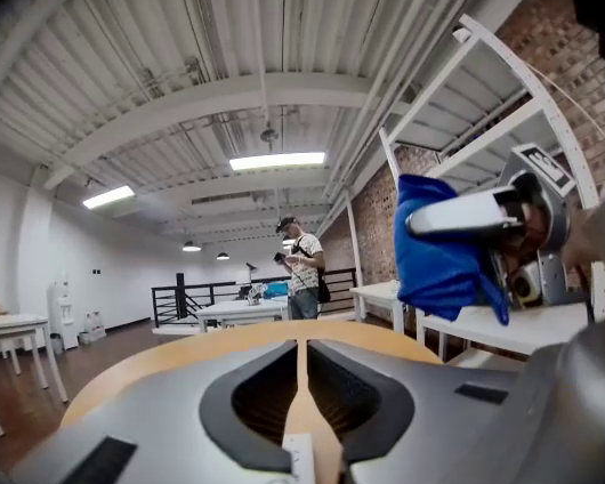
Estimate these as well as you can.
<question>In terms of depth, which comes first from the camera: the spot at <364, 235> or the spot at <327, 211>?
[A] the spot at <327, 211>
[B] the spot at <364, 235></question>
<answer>[B] the spot at <364, 235></answer>
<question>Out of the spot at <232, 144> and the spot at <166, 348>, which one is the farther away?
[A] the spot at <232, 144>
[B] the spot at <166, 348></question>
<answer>[A] the spot at <232, 144></answer>
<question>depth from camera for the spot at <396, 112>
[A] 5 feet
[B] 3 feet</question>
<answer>[A] 5 feet</answer>
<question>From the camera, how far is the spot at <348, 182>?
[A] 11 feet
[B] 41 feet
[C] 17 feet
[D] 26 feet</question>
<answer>[A] 11 feet</answer>
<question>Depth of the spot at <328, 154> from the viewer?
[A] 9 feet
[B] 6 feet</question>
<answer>[A] 9 feet</answer>
